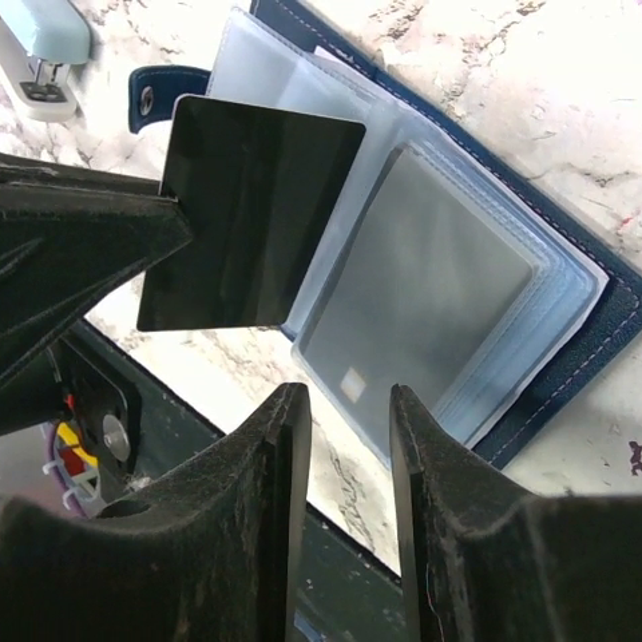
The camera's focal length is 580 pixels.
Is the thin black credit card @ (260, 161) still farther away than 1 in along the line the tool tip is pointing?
yep

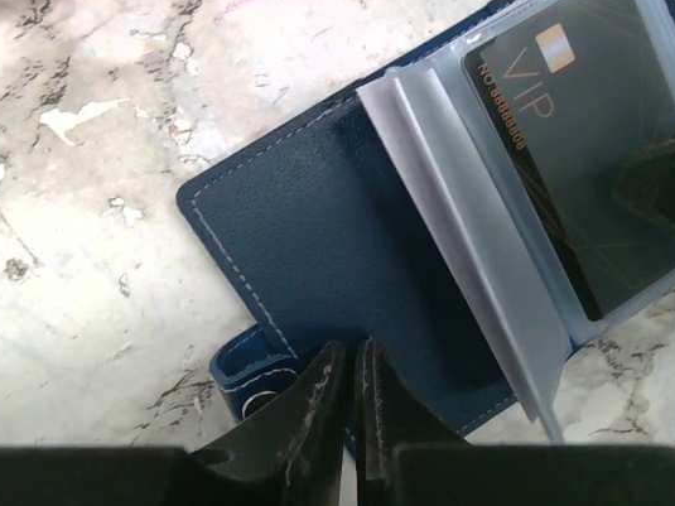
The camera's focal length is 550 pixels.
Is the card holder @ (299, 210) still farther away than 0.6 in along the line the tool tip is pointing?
yep

